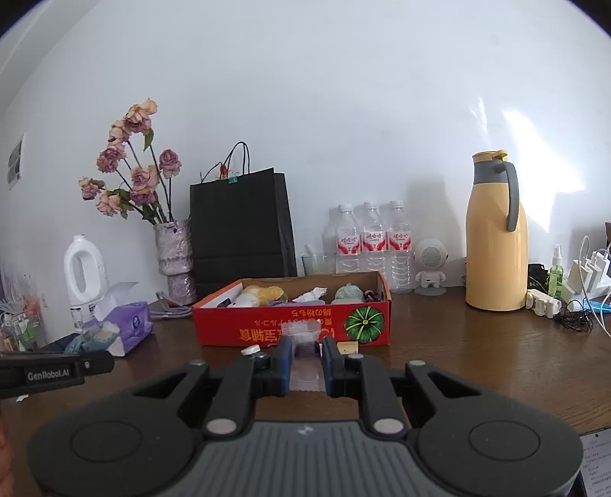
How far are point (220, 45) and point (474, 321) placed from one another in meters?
1.045

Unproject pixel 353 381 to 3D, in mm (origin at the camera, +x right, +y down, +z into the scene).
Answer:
(16, 36, 91)

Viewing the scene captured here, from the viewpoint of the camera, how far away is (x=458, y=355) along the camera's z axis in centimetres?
34.5

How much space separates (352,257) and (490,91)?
2.076 feet

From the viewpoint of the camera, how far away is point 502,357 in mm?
312

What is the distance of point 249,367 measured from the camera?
0.285ft

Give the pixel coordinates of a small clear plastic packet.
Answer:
[305, 332]

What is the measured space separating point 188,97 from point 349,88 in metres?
0.515

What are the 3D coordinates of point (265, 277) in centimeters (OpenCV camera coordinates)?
(-9.9, 0.5, 67.0)

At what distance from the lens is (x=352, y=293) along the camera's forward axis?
1.816 ft

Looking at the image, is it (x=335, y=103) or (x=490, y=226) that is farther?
(x=335, y=103)

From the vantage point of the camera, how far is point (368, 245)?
66.4 cm

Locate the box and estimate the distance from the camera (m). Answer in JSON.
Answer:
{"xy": [267, 332], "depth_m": 0.439}

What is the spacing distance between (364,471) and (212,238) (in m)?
0.704

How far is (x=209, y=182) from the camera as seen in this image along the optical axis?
0.674 meters

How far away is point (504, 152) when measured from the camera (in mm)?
402

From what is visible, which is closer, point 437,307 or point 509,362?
point 509,362

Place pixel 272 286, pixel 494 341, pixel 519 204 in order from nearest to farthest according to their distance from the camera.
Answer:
pixel 494 341 → pixel 519 204 → pixel 272 286

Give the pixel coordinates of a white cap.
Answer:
(250, 350)

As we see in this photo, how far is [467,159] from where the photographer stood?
613mm
